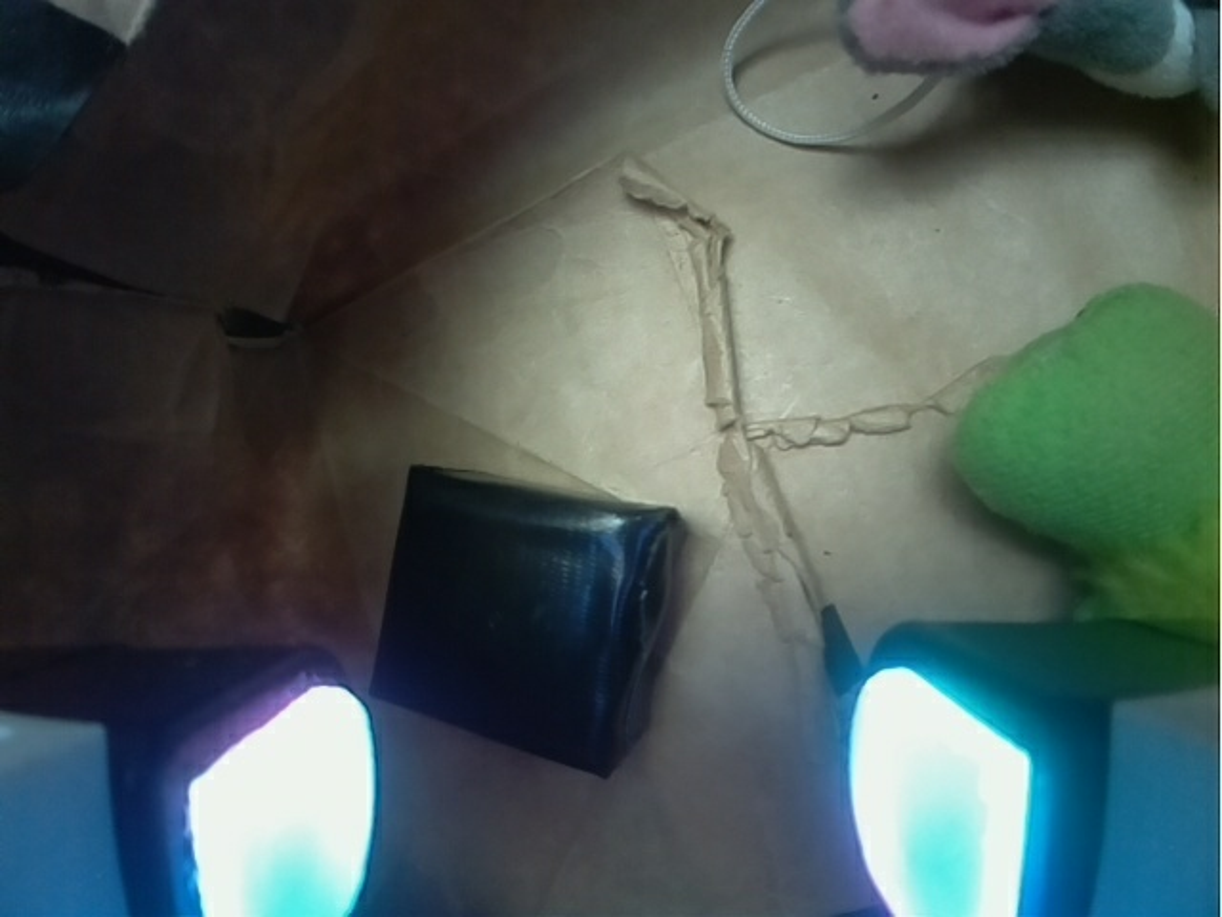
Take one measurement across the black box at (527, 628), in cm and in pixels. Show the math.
Physical size ≈ 4.1 cm
Opposite edges: (507, 744), (552, 492)
Size in pixels = sqrt((552 - 507)^2 + (744 - 492)^2) = 256 px
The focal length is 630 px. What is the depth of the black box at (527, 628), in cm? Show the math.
Depth = focal length * physical size / size in pixels = 630 * 4.1 / 256 = 10.1 cm
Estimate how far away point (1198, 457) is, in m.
0.07
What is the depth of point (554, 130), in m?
0.12
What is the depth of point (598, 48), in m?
0.12
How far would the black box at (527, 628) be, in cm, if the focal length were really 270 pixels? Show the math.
Depth = focal length * physical size / size in pixels = 270 * 4.1 / 256 = 4.3 cm
